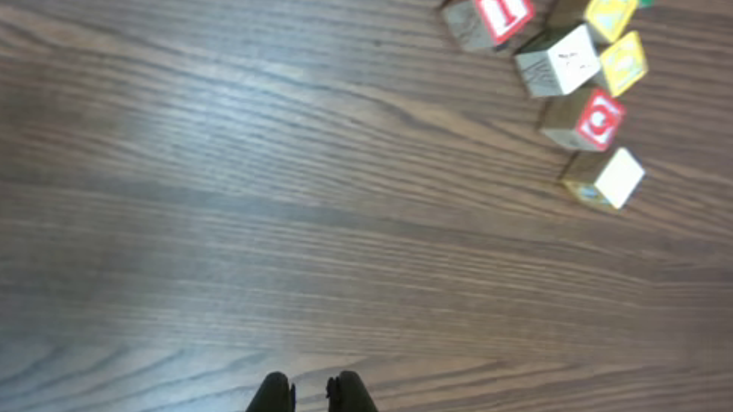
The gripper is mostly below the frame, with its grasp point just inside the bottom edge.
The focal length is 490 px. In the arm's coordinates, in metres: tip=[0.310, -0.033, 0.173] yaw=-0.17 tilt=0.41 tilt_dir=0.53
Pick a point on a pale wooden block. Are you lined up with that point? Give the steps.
Pale wooden block: pixel (489, 9)
Going straight down, the gripper lands at: (195, 223)
Error right in the picture ≈ 0.155 m
Error up in the picture ≈ 0.115 m
Picture right, in the arm's axes = (cos(yaw), sin(yaw)) = (cos(-0.17), sin(-0.17)) = (0.986, -0.169)
Picture up, in the arm's axes = (-sin(yaw), cos(yaw)) = (0.169, 0.986)
Move = error right × picture right + error up × picture up = 0.155 × (0.986, -0.169) + 0.115 × (0.169, 0.986) = (0.172, 0.087) m
New position = tip + move = (0.310, -0.033) + (0.172, 0.087) = (0.482, 0.054) m
Length of the move = √(0.172² + 0.087²) = 0.193 m
Lined up (within 0.02 m)? 0.193 ≥ 0.02, so no
